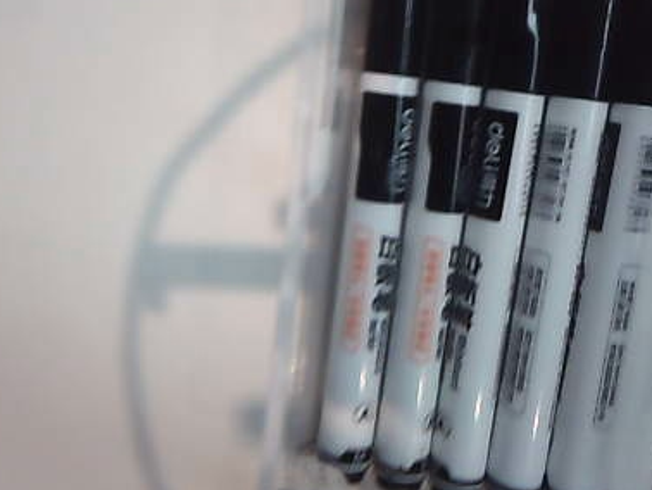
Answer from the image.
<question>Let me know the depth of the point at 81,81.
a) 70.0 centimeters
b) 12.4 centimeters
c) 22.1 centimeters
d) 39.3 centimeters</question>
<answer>c) 22.1 centimeters</answer>
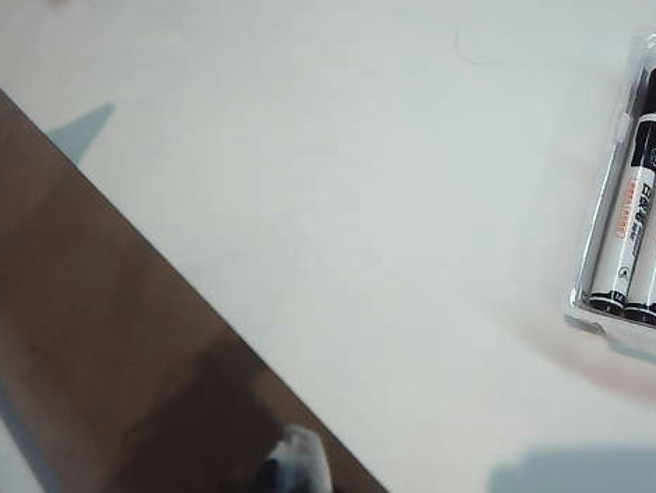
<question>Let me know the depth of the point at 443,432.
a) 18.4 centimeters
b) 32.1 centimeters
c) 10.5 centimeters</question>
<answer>b) 32.1 centimeters</answer>
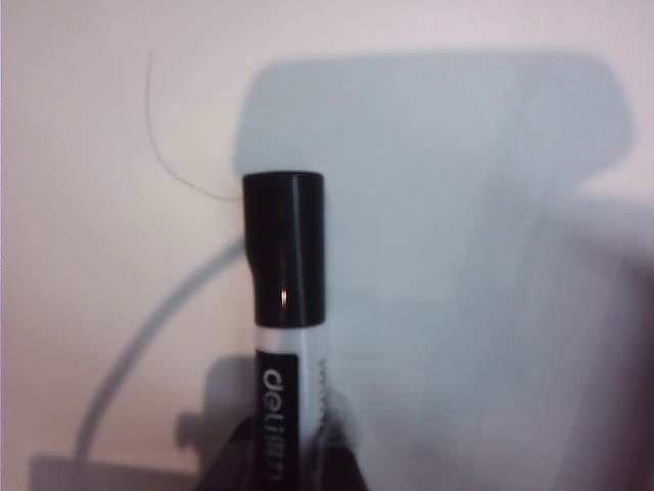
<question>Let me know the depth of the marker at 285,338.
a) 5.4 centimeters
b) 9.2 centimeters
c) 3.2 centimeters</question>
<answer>b) 9.2 centimeters</answer>
